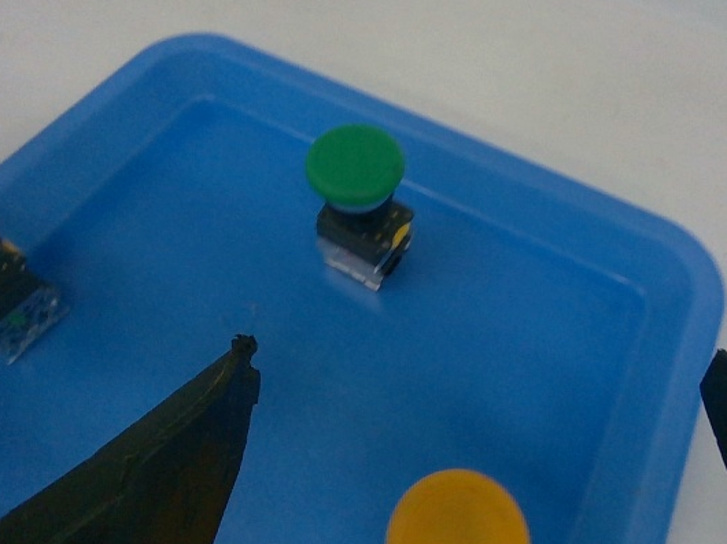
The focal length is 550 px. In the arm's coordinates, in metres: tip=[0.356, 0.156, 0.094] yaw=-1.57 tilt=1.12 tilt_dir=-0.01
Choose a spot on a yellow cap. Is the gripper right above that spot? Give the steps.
Yellow cap: pixel (458, 520)
Spot straight below the gripper: (444, 496)
Gap right in the picture ≈ 0.001 m
Gap up in the picture ≈ -0.018 m
Picture right, in the arm's axes = (cos(yaw), sin(yaw)) = (cos(-1.57), sin(-1.57)) = (0.001, -1.000)
Picture up, in the arm's axes = (-sin(yaw), cos(yaw)) = (1.000, 0.001)
Move = gap right · picture right + gap up · picture up = 0.001 · (0.001, -1.000) + (-0.018) · (1.000, 0.001) = (-0.018, -0.001) m
Target = tip + move = (0.356, 0.156) + (-0.018, -0.001) = (0.338, 0.155) m
Distance to move = √((-0.018)² + (-0.001)²) = 0.018 m
Lined up (within 0.02 m)? 0.018 < 0.02, so yes
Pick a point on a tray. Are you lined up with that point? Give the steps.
Tray: pixel (532, 314)
Spot straight below the gripper: (444, 496)
Gap right in the picture ≈ 0.043 m
Gap up in the picture ≈ 0.082 m
Picture right, in the arm's axes = (cos(yaw), sin(yaw)) = (cos(-1.57), sin(-1.57)) = (0.001, -1.000)
Picture up, in the arm's axes = (-sin(yaw), cos(yaw)) = (1.000, 0.001)
Move = gap right · picture right + gap up · picture up = 0.043 · (0.001, -1.000) + 0.082 · (1.000, 0.001) = (0.082, -0.043) m
Target = tip + move = (0.356, 0.156) + (0.082, -0.043) = (0.438, 0.113) m
Distance to move = √(0.082² + (-0.043)²) = 0.093 m
Lined up (within 0.02 m)? 0.093 ≥ 0.02, so no
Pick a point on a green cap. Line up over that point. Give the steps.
Green cap: pixel (353, 163)
Spot straight below the gripper: (444, 496)
Gap right in the picture ≈ -0.038 m
Gap up in the picture ≈ 0.106 m
Picture right, in the arm's axes = (cos(yaw), sin(yaw)) = (cos(-1.57), sin(-1.57)) = (0.001, -1.000)
Picture up, in the arm's axes = (-sin(yaw), cos(yaw)) = (1.000, 0.001)
Move = gap right · picture right + gap up · picture up = -0.038 · (0.001, -1.000) + 0.106 · (1.000, 0.001) = (0.106, 0.038) m
Target = tip + move = (0.356, 0.156) + (0.106, 0.038) = (0.462, 0.194) m
Distance to move = √(0.106² + 0.038²) = 0.113 m
Already lined up (within 0.02 m)? 0.113 ≥ 0.02, so no
